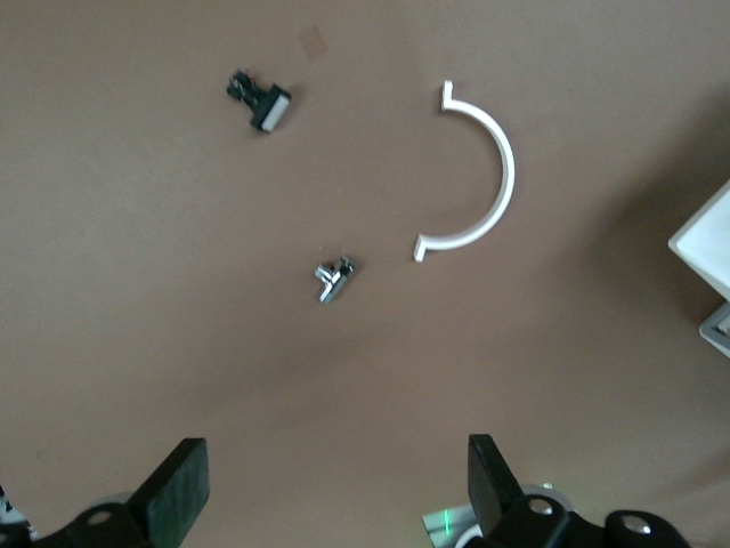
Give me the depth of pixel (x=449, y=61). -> 0.468 meters.
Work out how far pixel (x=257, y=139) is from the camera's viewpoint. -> 0.500 meters.
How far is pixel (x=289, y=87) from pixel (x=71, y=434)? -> 0.572 meters.
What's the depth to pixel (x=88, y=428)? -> 0.626 meters.
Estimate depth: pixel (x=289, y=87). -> 0.482 meters.
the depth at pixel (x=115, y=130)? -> 0.504 meters.
